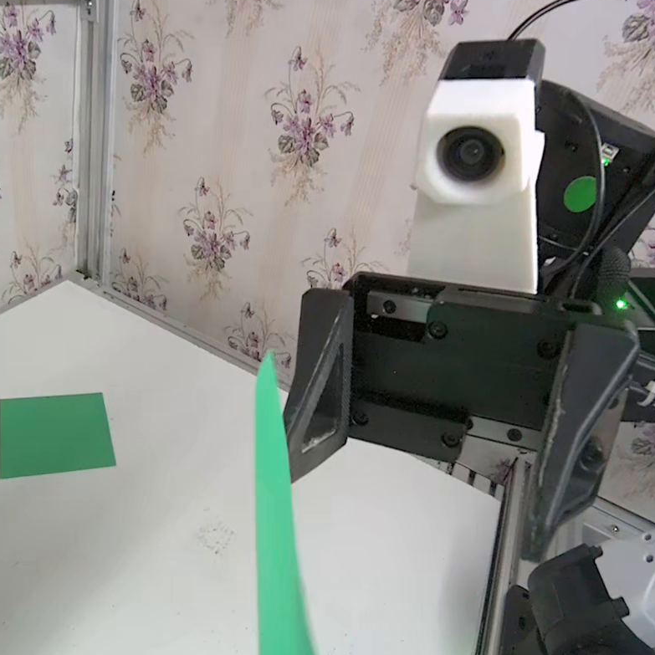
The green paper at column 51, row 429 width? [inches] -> approximately 4.6 inches
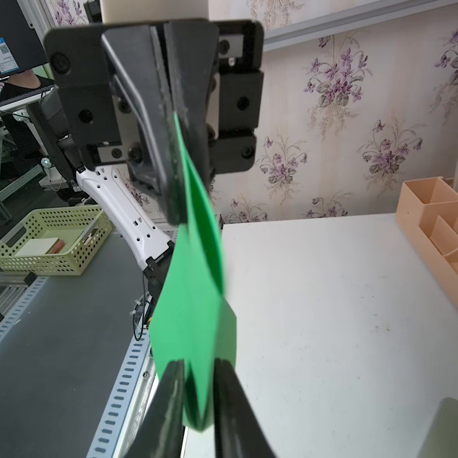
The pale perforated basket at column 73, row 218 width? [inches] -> approximately 12.4 inches
